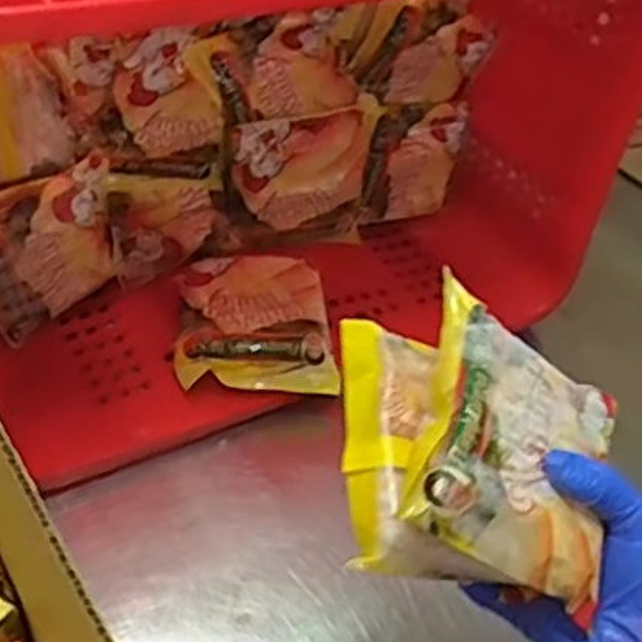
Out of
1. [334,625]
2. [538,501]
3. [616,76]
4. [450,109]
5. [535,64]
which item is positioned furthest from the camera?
[450,109]

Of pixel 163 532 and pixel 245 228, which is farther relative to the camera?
pixel 245 228

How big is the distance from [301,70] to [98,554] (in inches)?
15.96

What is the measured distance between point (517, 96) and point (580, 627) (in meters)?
0.48

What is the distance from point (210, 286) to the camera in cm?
70.8

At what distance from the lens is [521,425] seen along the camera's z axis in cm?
43.1

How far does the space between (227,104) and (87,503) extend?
1.071 ft

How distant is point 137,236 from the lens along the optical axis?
0.75 meters

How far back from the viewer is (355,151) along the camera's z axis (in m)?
0.79

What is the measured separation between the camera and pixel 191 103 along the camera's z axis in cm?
69.1

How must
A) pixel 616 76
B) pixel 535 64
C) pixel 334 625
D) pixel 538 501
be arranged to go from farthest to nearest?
1. pixel 535 64
2. pixel 616 76
3. pixel 334 625
4. pixel 538 501

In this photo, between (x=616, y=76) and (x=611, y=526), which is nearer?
(x=611, y=526)

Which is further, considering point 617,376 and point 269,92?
point 617,376

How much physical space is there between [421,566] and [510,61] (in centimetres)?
49.1

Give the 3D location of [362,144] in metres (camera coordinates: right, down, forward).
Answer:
(0.036, -0.157, 0.788)

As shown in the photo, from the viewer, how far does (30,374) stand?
0.70m

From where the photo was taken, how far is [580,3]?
66.5 cm

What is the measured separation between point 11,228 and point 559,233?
453 millimetres

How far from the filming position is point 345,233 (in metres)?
0.83

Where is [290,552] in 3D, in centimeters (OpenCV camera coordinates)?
(-2.1, 16.2, 61.9)

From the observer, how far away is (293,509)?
648mm

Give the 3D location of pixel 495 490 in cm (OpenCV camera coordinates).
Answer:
(7.8, 7.6, 40.0)

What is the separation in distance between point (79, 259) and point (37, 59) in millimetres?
155
